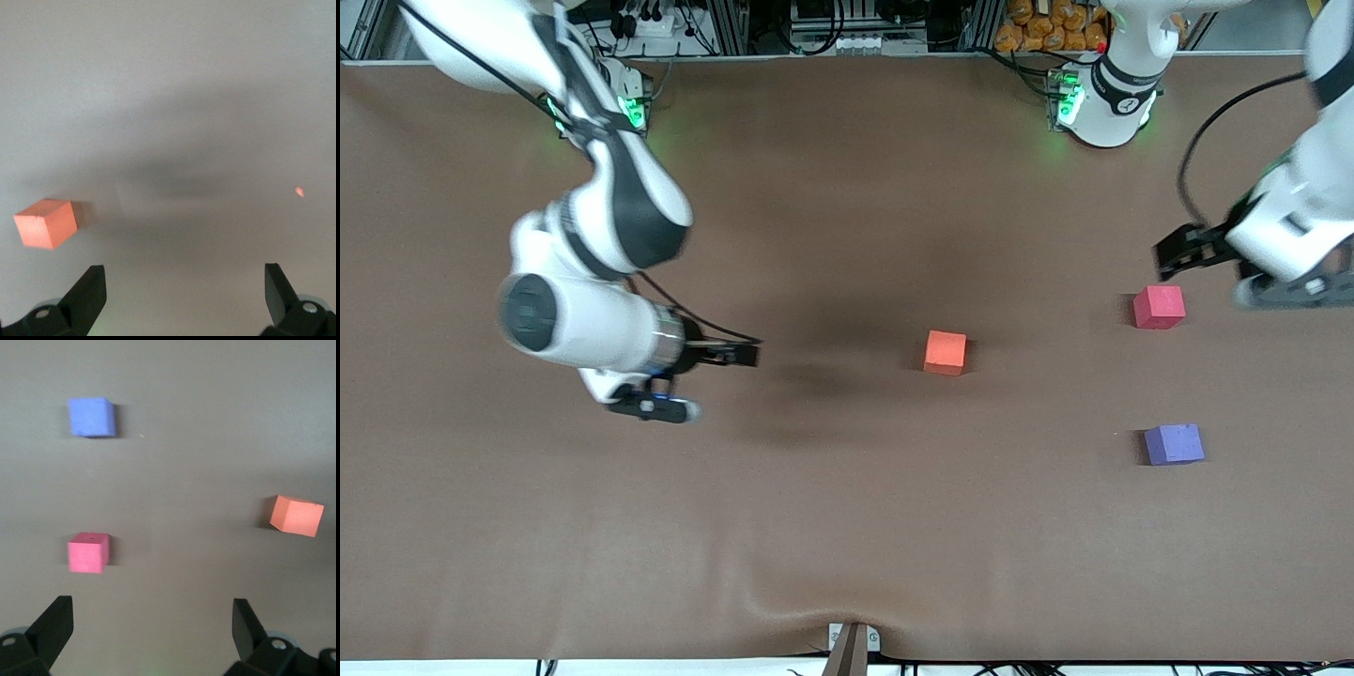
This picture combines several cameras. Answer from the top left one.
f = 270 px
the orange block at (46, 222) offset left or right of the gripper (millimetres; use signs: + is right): -233
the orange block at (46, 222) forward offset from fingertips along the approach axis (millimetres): 257
